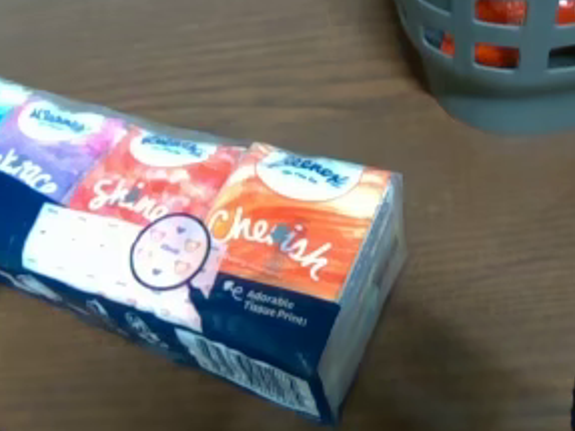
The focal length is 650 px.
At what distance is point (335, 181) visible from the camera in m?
0.215

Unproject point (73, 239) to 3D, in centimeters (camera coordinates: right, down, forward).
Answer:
(-7.3, 0.8, 22.1)

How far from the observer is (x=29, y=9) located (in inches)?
16.44

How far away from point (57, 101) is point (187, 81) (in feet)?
0.309

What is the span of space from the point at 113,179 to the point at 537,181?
0.567ft

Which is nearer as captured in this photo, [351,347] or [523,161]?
[351,347]

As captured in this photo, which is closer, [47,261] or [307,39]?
[47,261]

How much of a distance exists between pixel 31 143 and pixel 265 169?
9.8 cm

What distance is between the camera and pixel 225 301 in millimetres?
197

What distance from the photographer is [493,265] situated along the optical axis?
25.4 cm

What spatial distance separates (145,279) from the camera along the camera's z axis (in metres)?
0.207

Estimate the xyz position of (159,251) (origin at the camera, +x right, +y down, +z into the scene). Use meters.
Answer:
(-0.041, 0.011, 0.210)

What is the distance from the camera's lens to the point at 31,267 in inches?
8.83

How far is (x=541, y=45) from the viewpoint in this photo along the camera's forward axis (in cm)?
24.1

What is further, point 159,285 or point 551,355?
point 551,355

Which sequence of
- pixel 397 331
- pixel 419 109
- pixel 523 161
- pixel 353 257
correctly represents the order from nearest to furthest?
1. pixel 353 257
2. pixel 397 331
3. pixel 523 161
4. pixel 419 109

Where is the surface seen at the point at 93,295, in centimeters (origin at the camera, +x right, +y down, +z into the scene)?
(-6.4, 2.6, 21.5)

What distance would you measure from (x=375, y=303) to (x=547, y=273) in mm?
69

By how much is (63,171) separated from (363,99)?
0.151 m

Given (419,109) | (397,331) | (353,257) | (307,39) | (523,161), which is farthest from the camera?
(307,39)

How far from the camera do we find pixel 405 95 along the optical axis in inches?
12.48

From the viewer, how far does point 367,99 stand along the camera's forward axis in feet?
1.047

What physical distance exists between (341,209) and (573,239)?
10.5 cm
